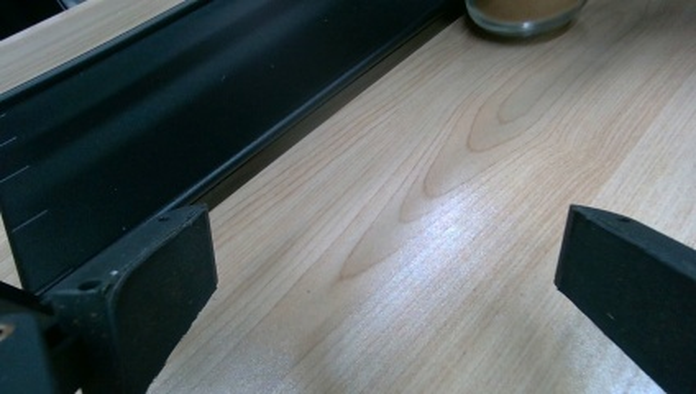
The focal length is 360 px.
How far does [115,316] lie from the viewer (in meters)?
0.060

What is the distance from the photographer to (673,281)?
0.204ft

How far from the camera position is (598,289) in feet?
0.256

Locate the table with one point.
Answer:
(460, 197)

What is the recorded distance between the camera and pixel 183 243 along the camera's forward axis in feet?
0.253

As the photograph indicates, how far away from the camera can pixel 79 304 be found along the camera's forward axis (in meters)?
0.057

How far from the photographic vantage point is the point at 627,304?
7.1 centimetres

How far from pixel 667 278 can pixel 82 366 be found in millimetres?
102

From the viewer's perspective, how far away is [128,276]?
6.2 centimetres

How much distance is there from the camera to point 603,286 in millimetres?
76

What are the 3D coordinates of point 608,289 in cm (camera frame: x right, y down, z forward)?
(5.6, 2.0, 7.5)

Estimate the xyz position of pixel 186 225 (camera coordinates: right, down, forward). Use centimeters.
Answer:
(-3.5, 0.6, 7.8)
